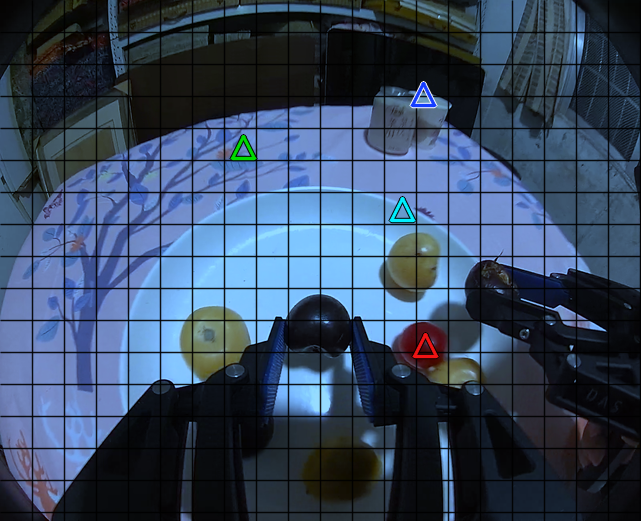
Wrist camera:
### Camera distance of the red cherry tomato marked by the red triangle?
It's 0.128 m away.

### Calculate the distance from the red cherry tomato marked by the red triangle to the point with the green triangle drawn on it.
0.310 m or so.

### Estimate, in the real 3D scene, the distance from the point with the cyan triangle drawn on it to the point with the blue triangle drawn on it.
Roughly 0.273 m.

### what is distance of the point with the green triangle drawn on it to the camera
The point with the green triangle drawn on it sits about 0.296 m away.

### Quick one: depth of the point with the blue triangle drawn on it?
I'd say 0.303 m.

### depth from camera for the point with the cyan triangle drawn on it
Approximately 0.194 m.

